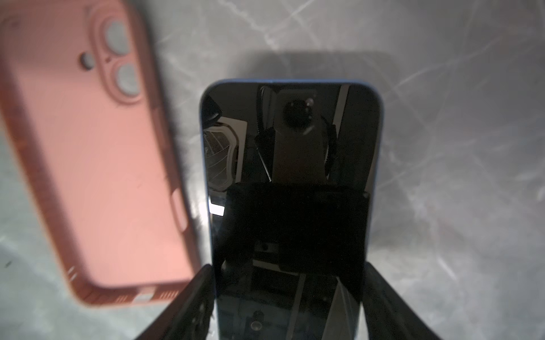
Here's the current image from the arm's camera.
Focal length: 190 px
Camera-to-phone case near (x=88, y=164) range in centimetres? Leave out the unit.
10.3
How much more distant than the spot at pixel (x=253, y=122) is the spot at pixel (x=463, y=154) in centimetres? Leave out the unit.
2.7
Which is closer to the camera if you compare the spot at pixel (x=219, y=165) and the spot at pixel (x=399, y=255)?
spot at pixel (x=219, y=165)
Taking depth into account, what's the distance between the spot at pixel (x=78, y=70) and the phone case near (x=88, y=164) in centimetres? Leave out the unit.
4.5
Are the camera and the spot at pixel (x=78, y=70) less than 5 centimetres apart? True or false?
False
